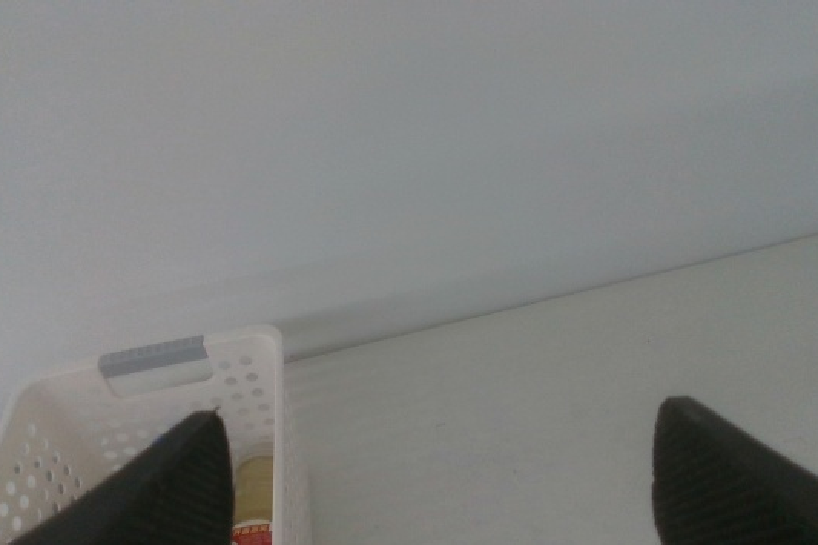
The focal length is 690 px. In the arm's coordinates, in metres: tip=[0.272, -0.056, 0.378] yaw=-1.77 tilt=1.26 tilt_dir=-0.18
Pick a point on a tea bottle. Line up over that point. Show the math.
Tea bottle: pixel (257, 490)
Going straight down, the gripper lands: below the picture
Offset right in the picture ≈ -0.164 m
Offset up in the picture ≈ 0.229 m
Picture right, in the arm's axes = (cos(yaw), sin(yaw)) = (cos(-1.77), sin(-1.77)) = (-0.198, -0.980)
Picture up, in the arm's axes = (-sin(yaw), cos(yaw)) = (0.980, -0.198)
Move = offset right · picture right + offset up · picture up = -0.164 · (-0.198, -0.980) + 0.229 · (0.980, -0.198) = (0.257, 0.115) m
Goal = tip + move = (0.272, -0.056) + (0.257, 0.115) = (0.529, 0.059) m
Distance to move = √(0.257² + 0.115²) = 0.282 m
Lined up before moving (within 0.02 m)? 0.282 ≥ 0.02, so no
